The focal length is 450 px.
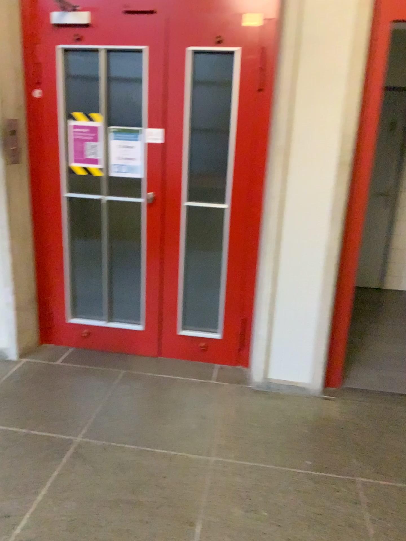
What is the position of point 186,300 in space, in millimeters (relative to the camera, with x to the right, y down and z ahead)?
(-106, 234, 2961)

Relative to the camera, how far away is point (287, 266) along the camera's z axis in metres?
2.56

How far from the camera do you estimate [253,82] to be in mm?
2531

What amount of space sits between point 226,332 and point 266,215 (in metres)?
0.87

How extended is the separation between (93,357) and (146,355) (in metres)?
0.36

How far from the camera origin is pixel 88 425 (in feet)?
7.63

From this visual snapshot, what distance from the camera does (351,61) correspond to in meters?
2.21

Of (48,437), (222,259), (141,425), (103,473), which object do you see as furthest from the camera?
(222,259)

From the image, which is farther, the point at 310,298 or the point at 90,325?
the point at 90,325

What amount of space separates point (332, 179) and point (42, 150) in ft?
5.82

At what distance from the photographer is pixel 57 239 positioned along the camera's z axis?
3016mm

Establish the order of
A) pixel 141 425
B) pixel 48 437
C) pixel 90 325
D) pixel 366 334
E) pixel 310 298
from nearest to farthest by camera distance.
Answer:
pixel 48 437, pixel 141 425, pixel 310 298, pixel 90 325, pixel 366 334

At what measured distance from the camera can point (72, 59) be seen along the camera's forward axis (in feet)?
8.79

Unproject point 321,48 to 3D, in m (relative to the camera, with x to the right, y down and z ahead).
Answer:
(0.60, -1.08, 2.26)

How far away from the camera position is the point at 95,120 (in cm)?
279

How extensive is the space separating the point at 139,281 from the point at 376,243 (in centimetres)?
295

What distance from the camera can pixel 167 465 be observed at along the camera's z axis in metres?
2.07

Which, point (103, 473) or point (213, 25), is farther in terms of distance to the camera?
point (213, 25)

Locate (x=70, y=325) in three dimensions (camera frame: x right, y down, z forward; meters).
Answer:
(-0.92, 0.43, 3.15)

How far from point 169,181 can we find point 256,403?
1.42m

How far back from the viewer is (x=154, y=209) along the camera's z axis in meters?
2.84

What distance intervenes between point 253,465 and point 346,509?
0.43 metres

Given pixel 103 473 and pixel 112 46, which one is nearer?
pixel 103 473
